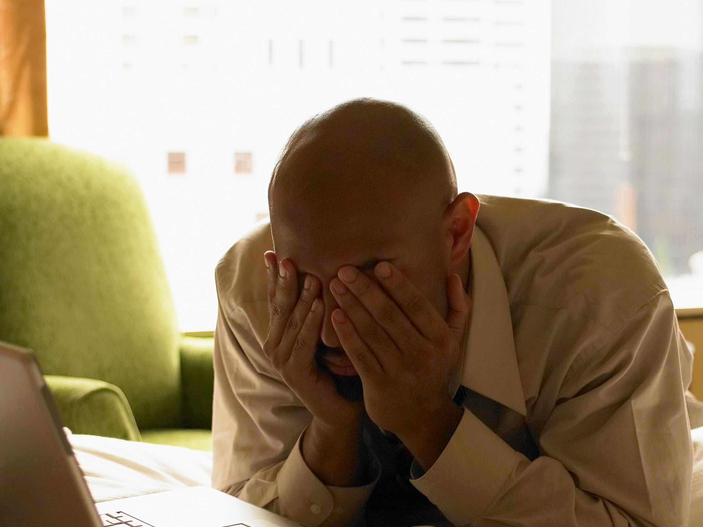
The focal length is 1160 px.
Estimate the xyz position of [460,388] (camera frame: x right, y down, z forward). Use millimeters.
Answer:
(139, 159, 1467)

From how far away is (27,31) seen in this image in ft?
10.6

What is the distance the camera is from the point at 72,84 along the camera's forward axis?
3541 mm

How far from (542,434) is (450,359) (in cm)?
19

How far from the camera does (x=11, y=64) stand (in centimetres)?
323

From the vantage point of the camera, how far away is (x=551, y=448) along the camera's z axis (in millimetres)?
1398

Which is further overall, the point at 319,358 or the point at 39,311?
the point at 39,311

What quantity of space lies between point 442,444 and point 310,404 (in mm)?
168

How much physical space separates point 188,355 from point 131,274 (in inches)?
9.8

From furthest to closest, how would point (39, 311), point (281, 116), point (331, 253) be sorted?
point (281, 116) > point (39, 311) > point (331, 253)

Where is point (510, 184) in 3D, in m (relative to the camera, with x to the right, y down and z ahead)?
(0.53, -0.26, 3.88)

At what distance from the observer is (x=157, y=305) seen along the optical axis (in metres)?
2.99

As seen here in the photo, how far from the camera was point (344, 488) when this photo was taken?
1.43 meters

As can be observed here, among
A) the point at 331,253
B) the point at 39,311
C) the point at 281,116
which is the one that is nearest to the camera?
the point at 331,253

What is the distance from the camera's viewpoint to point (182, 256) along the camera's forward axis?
3648mm

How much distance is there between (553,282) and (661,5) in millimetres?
2785

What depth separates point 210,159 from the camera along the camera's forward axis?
3.65 metres

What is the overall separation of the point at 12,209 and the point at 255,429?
1473mm

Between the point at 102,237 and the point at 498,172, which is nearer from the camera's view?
the point at 102,237

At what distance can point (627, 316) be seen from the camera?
1.36m

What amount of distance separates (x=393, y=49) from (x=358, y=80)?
0.16 meters

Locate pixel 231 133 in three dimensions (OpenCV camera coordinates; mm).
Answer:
(-368, -399, 3650)

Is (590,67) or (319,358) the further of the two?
(590,67)
